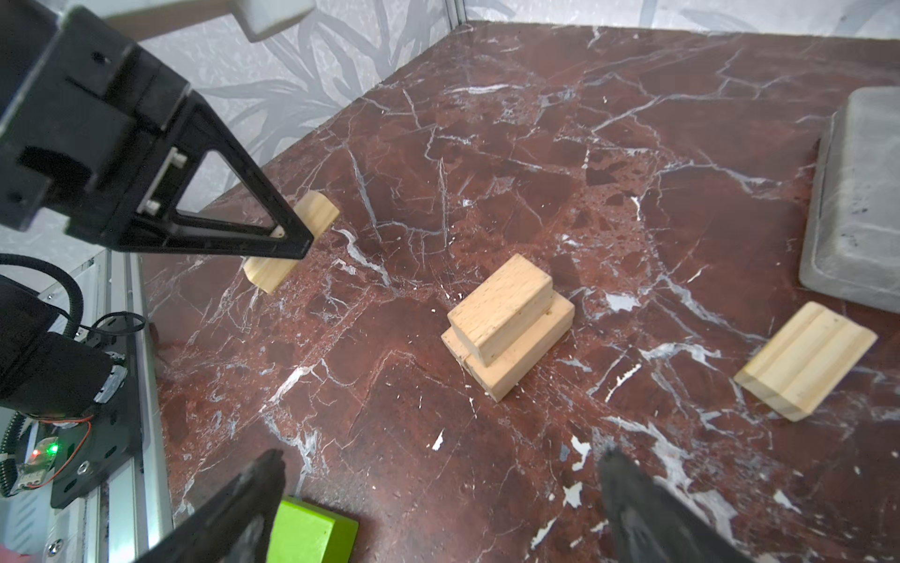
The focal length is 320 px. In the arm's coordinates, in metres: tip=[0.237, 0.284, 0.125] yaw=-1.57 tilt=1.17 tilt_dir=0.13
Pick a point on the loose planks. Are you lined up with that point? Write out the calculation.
Loose planks: pixel (806, 360)
Spot straight below the gripper: (493, 508)
Gap right in the image ≈ 0.175 m
Gap up in the image ≈ 0.054 m
Image right, in the arm's axes = (cos(yaw), sin(yaw)) = (cos(-1.57), sin(-1.57)) = (0.001, -1.000)
Image up, in the arm's axes = (-sin(yaw), cos(yaw)) = (1.000, 0.001)
Move = gap right × image right + gap up × image up = 0.175 × (0.001, -1.000) + 0.054 × (1.000, 0.001) = (0.054, -0.175) m
Goal = tip + move = (0.237, 0.284) + (0.054, -0.175) = (0.291, 0.109) m
Length of the move = √(0.054² + (-0.175)²) = 0.183 m
Lined up (within 0.02 m)? 0.183 ≥ 0.02, so no
